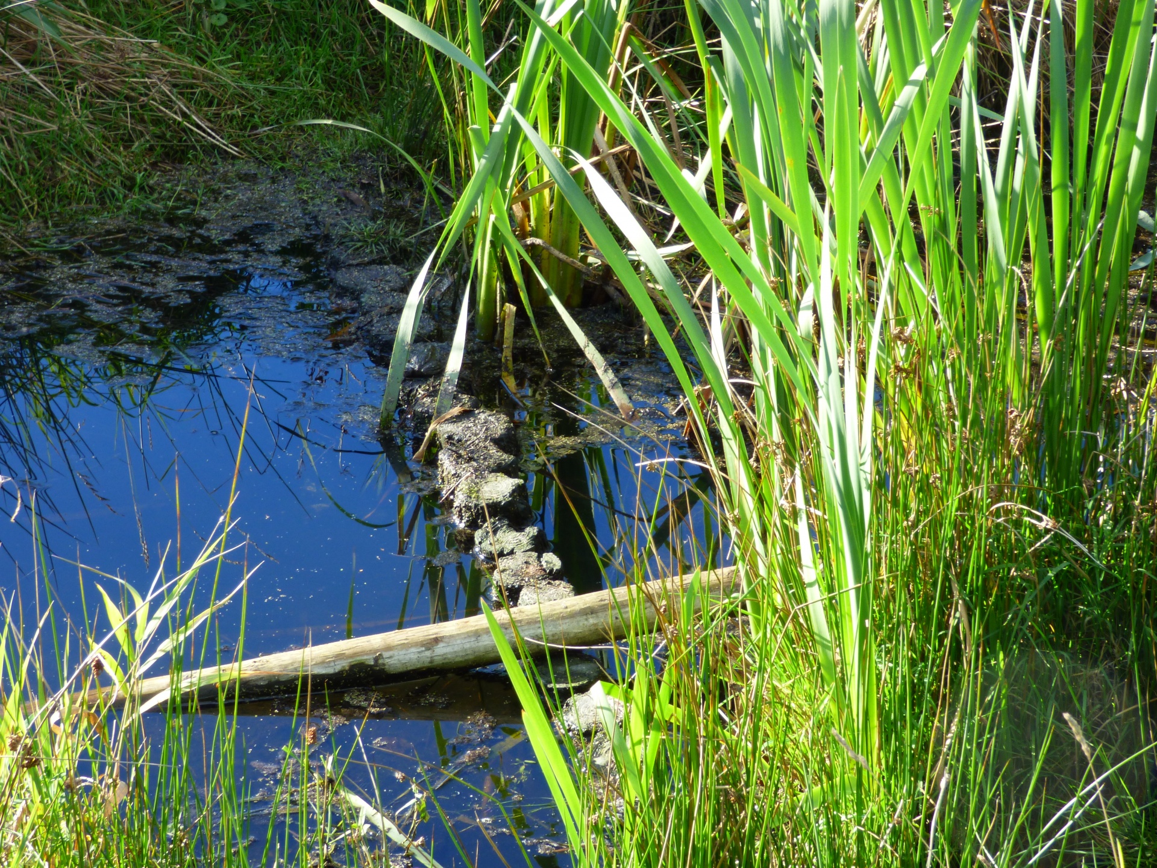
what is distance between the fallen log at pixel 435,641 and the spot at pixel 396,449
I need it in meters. The distance is about 1.118 m.
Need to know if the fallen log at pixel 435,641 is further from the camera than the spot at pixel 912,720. Yes
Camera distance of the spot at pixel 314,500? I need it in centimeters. Roughly 404.0 cm.
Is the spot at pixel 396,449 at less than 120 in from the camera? No
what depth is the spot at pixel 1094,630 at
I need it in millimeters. 2659 mm from the camera.
